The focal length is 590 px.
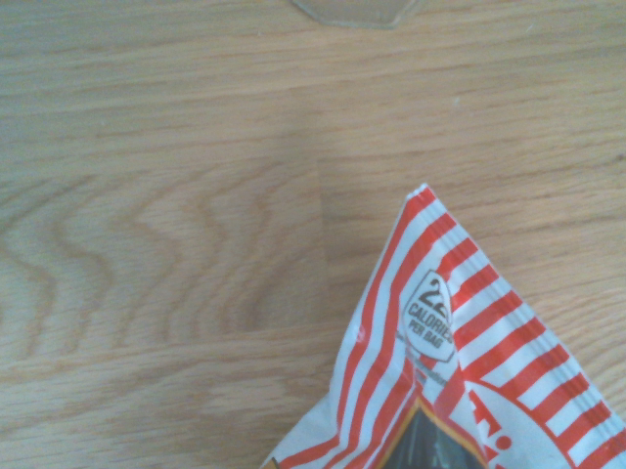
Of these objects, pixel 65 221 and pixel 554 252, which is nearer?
pixel 65 221

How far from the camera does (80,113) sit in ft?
0.567

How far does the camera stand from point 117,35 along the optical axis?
174mm

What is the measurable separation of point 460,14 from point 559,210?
0.071 meters

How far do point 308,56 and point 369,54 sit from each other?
0.019 m

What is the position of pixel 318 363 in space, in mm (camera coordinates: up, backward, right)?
(-42, -183, 1)

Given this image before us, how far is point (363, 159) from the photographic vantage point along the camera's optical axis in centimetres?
18.5

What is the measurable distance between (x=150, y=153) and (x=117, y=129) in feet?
0.037

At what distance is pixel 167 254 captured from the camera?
0.177 m

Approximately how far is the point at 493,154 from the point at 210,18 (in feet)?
0.320

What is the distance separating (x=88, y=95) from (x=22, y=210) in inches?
1.50

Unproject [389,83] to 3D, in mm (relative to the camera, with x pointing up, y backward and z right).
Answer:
(46, -186, 24)

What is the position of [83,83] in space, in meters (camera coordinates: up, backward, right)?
(0.042, -0.173, -0.067)

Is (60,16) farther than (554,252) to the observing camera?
No

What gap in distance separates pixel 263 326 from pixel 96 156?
0.070 m

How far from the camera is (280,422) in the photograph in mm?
181

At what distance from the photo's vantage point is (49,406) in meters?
0.172

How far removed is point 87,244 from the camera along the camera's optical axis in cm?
17.3

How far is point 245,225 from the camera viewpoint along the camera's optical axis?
180mm

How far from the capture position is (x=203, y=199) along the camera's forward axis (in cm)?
17.8
